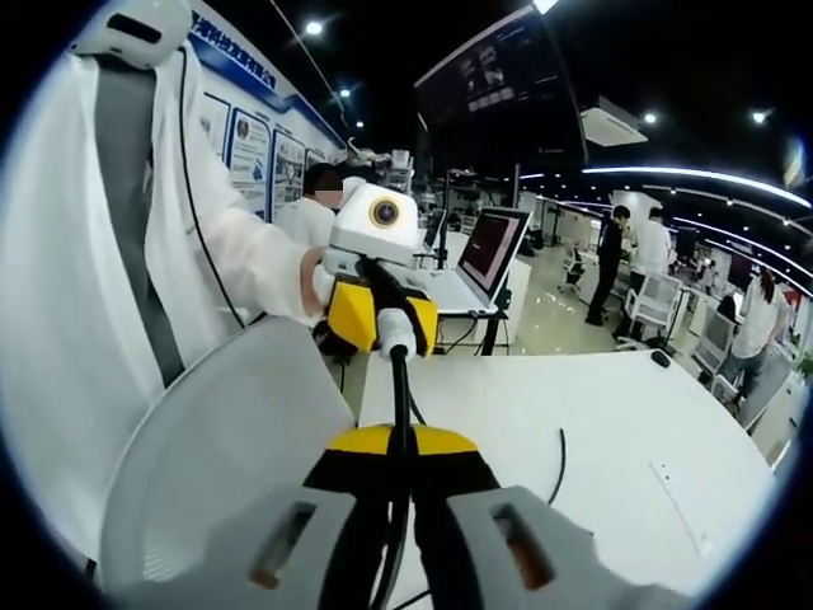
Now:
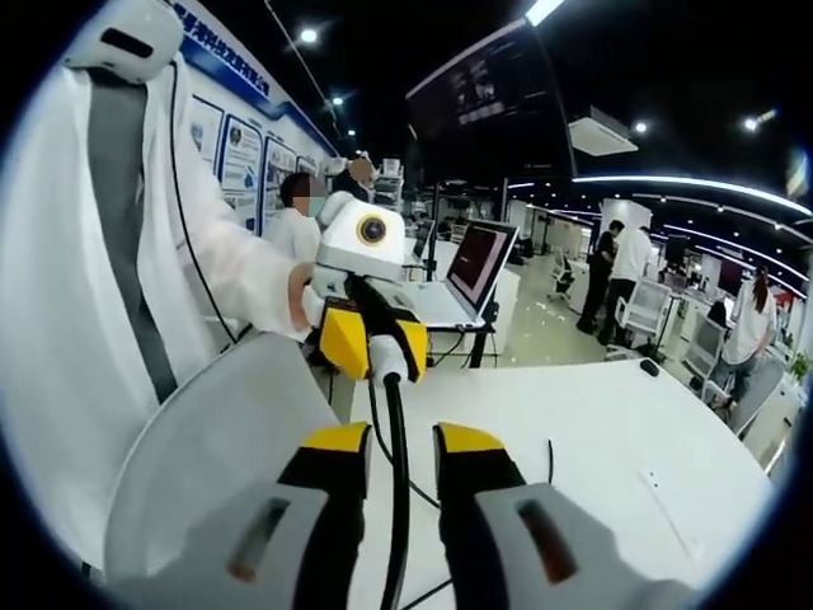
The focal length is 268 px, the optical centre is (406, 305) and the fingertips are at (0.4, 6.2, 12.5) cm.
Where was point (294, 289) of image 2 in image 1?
[305, 272]
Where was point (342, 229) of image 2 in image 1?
[354, 211]
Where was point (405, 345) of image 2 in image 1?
[415, 320]
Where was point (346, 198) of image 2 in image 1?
[358, 183]
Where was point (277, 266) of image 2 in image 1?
[289, 252]
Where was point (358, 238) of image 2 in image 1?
[371, 220]
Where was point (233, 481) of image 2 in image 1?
[241, 474]
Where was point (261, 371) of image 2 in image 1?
[271, 357]
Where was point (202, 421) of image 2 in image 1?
[210, 407]
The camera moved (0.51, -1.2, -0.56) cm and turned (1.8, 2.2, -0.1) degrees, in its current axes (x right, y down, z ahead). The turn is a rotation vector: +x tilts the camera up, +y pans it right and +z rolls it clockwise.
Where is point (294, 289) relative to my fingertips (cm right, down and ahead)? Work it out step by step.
In image 1: (305, 272)
Lens distortion: small
Corrected for the turn = (305, 272) rotated by (-1.8, -2.2, 0.1) degrees = (293, 280)
Shift in y = 280 - 289 = -9 px, too small to triangulate
Depth by eye ≈ 27.6 cm
Right of the camera ≈ -12.4 cm
Down from the camera ≈ -1.8 cm
Offset = (right, down, depth) - fingertips = (-12.4, -1.8, 27.6) - (0.4, 6.2, 12.5) = (-12.8, -8.0, 15.1) cm
Between the fingers? no
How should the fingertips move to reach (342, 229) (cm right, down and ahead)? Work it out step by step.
In image 1: (354, 211)
Lens distortion: too large to triangulate
Depth by eye ≈ 22.2 cm
Right of the camera ≈ -5.6 cm
Down from the camera ≈ -6.6 cm
Offset = (right, down, depth) - fingertips = (-5.6, -6.6, 22.2) - (0.4, 6.2, 12.5) = (-6.0, -12.8, 9.7) cm
Between the fingers? no
